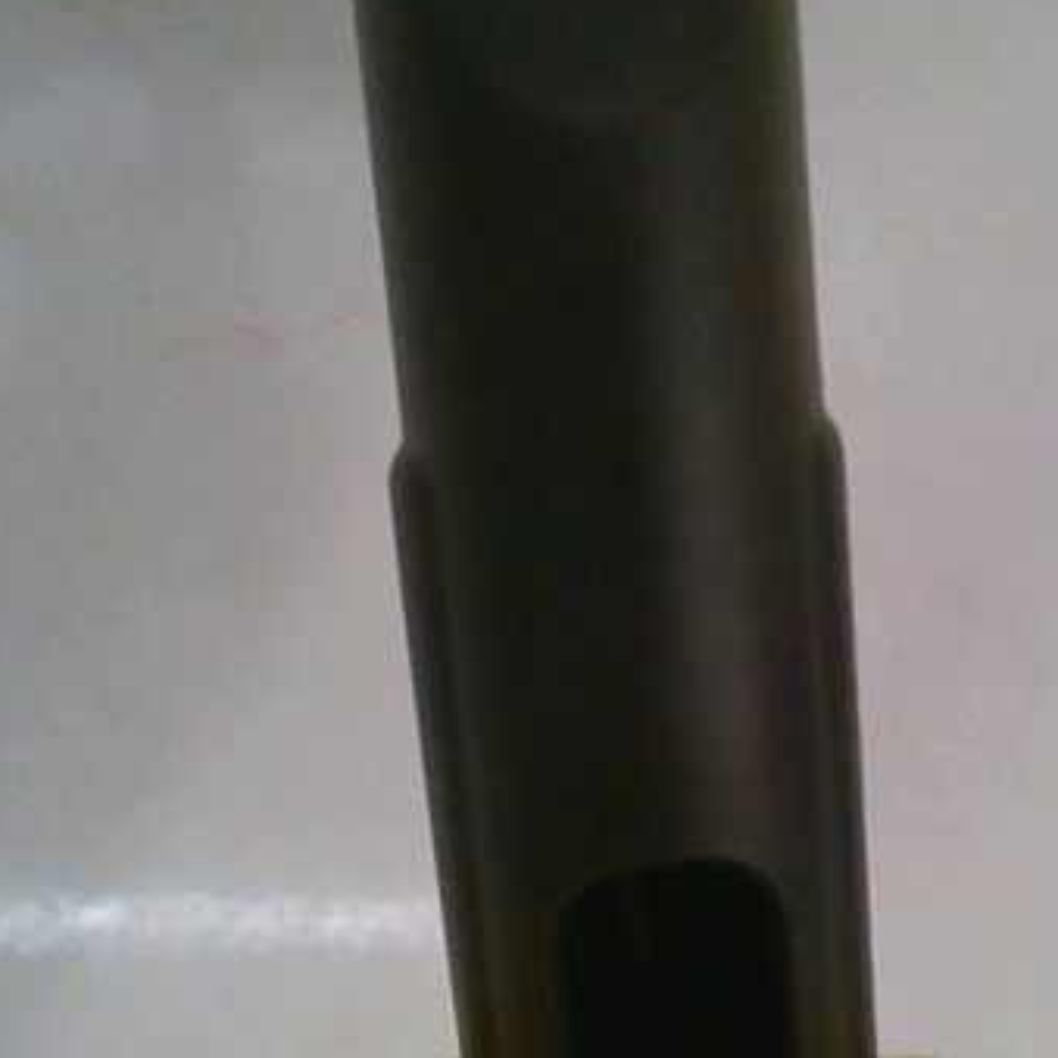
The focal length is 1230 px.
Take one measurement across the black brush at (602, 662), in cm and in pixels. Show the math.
True span ~ 2.5 cm
Edge pixels: (412, 678), (854, 642)
Apparent span = sqrt((854 - 412)**2 + (678 - 642)**2) = 443 px
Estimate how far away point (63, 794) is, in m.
0.207
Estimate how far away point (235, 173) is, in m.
0.190
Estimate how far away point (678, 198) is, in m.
0.060
